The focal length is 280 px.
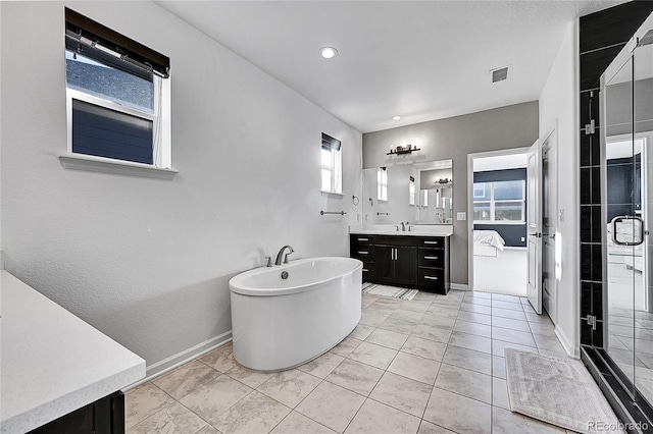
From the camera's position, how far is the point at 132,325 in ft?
5.98

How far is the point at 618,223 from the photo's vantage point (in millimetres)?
1904

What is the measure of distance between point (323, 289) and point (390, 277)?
2.31 m

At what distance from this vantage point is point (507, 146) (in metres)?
3.79

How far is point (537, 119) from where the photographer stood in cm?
361

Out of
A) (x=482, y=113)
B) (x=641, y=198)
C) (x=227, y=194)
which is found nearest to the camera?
(x=641, y=198)

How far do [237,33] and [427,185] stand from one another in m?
3.36

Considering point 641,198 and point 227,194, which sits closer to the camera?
point 641,198

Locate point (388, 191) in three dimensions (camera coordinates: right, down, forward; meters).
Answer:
(1.08, -0.45, 4.85)

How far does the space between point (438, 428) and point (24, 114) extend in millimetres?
2696

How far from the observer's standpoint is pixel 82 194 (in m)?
1.62

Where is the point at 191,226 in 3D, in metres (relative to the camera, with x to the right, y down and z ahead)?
(-1.06, 0.08, 2.17)

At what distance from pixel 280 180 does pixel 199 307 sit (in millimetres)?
1484

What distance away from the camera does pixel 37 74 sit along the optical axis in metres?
1.47

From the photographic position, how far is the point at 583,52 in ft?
6.96

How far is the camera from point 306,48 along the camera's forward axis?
248 centimetres

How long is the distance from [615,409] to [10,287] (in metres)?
3.00

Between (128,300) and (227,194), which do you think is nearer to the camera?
(128,300)

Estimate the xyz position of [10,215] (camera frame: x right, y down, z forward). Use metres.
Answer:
(-1.57, -0.01, 1.38)

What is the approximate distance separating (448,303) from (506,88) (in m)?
2.67

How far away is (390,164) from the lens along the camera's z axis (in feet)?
15.6

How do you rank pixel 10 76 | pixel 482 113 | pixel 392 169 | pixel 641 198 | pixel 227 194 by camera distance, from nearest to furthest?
pixel 10 76, pixel 641 198, pixel 227 194, pixel 482 113, pixel 392 169

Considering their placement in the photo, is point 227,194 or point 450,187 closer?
point 227,194
